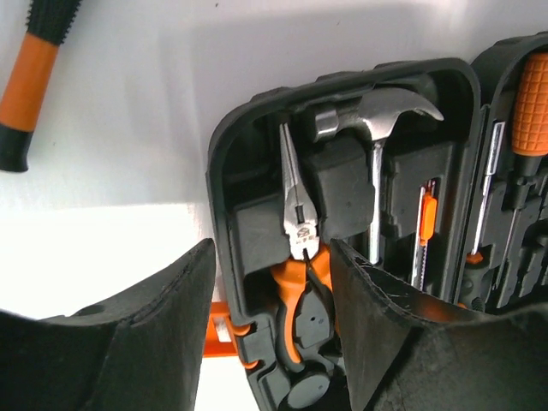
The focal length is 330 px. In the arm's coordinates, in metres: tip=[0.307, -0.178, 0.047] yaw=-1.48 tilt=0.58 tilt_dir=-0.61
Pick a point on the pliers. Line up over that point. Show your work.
Pliers: pixel (306, 265)
Spot straight below the gripper: (262, 235)
Gap right in the picture ≈ 0.027 m
Gap up in the picture ≈ -0.028 m
Picture right, in the arm's axes = (cos(yaw), sin(yaw)) = (cos(-1.48), sin(-1.48)) = (0.091, -0.996)
Picture up, in the arm's axes = (-sin(yaw), cos(yaw)) = (0.996, 0.091)
Move = gap right * picture right + gap up * picture up = 0.027 * (0.091, -0.996) + (-0.028) * (0.996, 0.091) = (-0.025, -0.029) m
Goal = tip + move = (0.307, -0.178) + (-0.025, -0.029) = (0.282, -0.207) m
Distance to move = sqrt((-0.025)^2 + (-0.029)^2) = 0.038 m
Lined up before the move (within 0.02 m)? 0.038 >= 0.02, so no
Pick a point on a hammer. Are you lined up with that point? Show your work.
Hammer: pixel (372, 116)
Spot straight below the gripper: (262, 235)
Gap right in the picture ≈ 0.058 m
Gap up in the picture ≈ 0.051 m
Picture right, in the arm's axes = (cos(yaw), sin(yaw)) = (cos(-1.48), sin(-1.48)) = (0.091, -0.996)
Picture up, in the arm's axes = (-sin(yaw), cos(yaw)) = (0.996, 0.091)
Move = gap right * picture right + gap up * picture up = 0.058 * (0.091, -0.996) + 0.051 * (0.996, 0.091) = (0.056, -0.053) m
Goal = tip + move = (0.307, -0.178) + (0.056, -0.053) = (0.363, -0.231) m
Distance to move = sqrt(0.056^2 + (-0.053)^2) = 0.077 m
Lined up (within 0.02 m)? 0.077 >= 0.02, so no
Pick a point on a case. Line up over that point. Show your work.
Case: pixel (443, 153)
Spot straight below the gripper: (262, 235)
Gap right in the picture ≈ 0.109 m
Gap up in the picture ≈ 0.026 m
Picture right, in the arm's axes = (cos(yaw), sin(yaw)) = (cos(-1.48), sin(-1.48)) = (0.091, -0.996)
Picture up, in the arm's axes = (-sin(yaw), cos(yaw)) = (0.996, 0.091)
Move = gap right * picture right + gap up * picture up = 0.109 * (0.091, -0.996) + 0.026 * (0.996, 0.091) = (0.036, -0.106) m
Goal = tip + move = (0.307, -0.178) + (0.036, -0.106) = (0.343, -0.284) m
Distance to move = sqrt(0.036^2 + (-0.106)^2) = 0.112 m
Lined up before the move (within 0.02 m)? 0.112 >= 0.02, so no
